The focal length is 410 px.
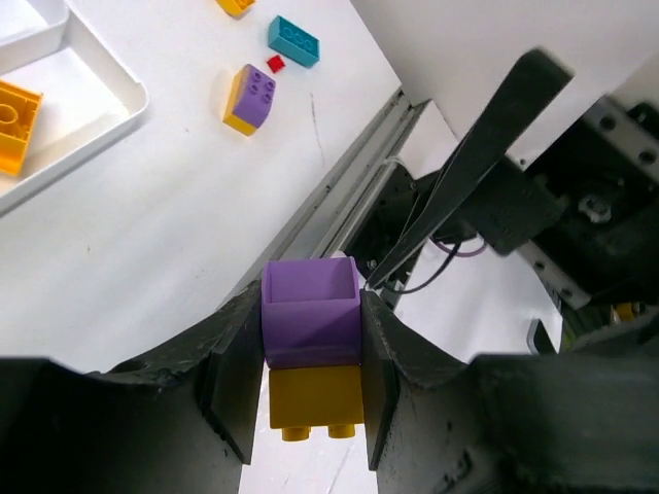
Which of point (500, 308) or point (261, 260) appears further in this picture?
point (500, 308)

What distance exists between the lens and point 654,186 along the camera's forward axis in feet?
0.548

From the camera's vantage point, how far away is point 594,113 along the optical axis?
16.8 cm

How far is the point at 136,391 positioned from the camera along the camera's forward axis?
0.049 metres

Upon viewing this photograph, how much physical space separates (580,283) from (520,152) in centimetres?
57.1

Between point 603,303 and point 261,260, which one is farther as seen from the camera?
point 261,260

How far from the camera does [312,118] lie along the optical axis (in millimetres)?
510

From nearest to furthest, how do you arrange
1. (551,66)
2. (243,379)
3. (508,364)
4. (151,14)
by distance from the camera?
(508,364)
(243,379)
(551,66)
(151,14)

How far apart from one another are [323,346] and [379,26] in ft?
2.273

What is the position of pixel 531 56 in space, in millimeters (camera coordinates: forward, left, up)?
(157, -79, 76)

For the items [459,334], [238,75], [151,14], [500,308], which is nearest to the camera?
[151,14]

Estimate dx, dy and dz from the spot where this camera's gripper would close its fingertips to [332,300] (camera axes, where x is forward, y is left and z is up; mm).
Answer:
(-19, -7, 1)

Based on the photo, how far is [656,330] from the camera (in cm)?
16.0

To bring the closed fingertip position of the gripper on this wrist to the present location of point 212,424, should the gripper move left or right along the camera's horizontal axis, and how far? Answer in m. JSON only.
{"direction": "left", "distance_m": 0.017}

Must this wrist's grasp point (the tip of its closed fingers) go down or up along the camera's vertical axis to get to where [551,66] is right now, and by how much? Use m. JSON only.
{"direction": "up", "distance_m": 0.088}

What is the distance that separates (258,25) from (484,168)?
412 mm

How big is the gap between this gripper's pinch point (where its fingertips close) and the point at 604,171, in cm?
14.4

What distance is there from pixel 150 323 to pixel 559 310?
0.932 meters

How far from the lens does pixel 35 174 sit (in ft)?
0.874

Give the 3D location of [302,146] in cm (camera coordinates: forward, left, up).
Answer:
(48.8, 3.3, 12.6)

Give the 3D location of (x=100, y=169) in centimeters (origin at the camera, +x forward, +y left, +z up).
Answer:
(32.5, 18.6, 6.6)

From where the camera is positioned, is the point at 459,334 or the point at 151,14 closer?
the point at 151,14

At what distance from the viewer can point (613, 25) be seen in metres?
0.537

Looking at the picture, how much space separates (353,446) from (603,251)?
350 millimetres

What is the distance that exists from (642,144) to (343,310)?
141 mm

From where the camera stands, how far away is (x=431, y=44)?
0.663 m

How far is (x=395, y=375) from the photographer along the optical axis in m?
0.075
